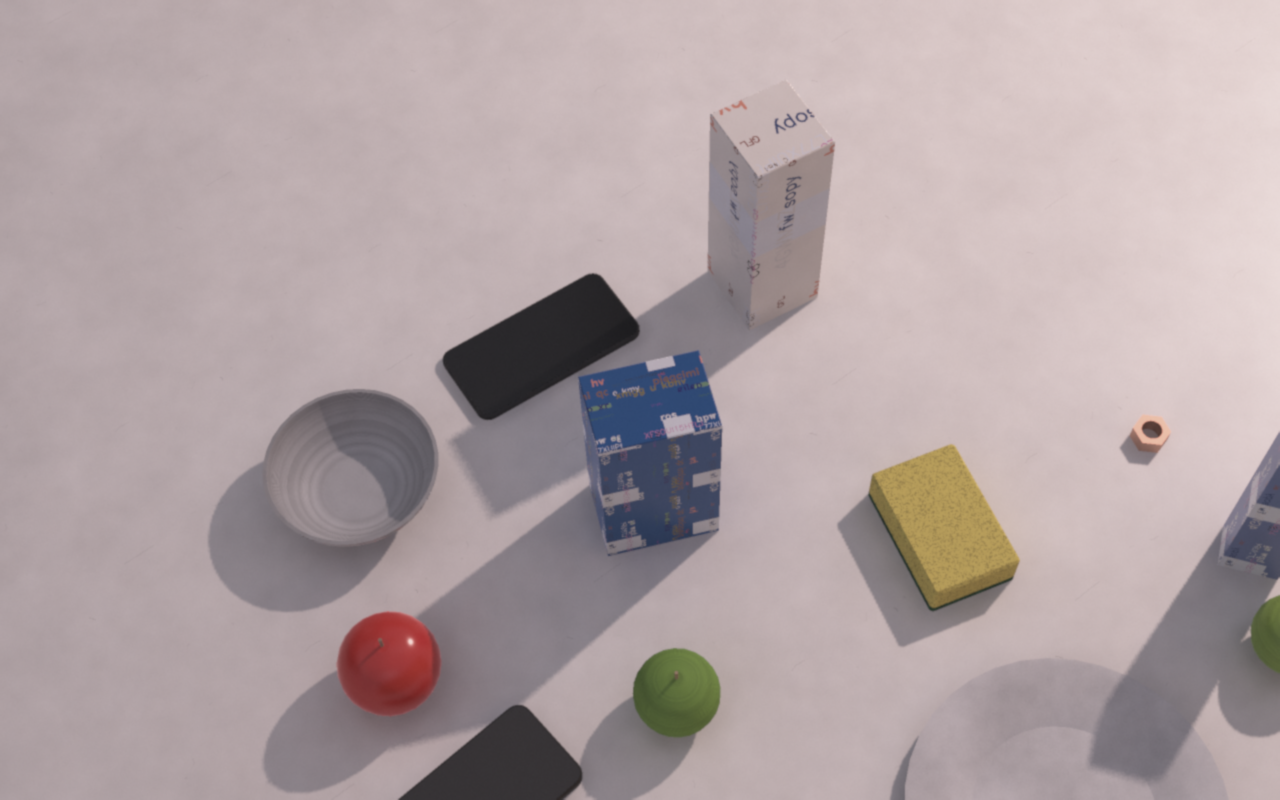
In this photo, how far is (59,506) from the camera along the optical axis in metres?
1.395

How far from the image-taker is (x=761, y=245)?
1362 mm

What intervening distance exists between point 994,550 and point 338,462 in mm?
516

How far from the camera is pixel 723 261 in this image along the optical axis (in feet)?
4.729

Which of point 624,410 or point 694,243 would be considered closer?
point 624,410

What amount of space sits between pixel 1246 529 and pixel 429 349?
0.654 m

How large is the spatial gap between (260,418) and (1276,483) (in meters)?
0.778

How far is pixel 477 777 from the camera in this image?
126.8 centimetres

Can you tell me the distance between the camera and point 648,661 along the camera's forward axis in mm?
1268

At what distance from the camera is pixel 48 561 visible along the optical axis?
1371 millimetres

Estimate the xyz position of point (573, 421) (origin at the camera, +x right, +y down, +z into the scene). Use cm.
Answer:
(-5.4, 1.7, 142.3)

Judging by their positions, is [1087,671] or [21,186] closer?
[1087,671]

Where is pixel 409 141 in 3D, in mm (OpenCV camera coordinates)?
(-205, -230, 1570)

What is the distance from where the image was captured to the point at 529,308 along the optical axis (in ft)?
4.818

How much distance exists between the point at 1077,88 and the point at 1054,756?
62.7cm

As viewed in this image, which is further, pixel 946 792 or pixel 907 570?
pixel 907 570

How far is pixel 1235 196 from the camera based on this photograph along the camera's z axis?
1519 mm
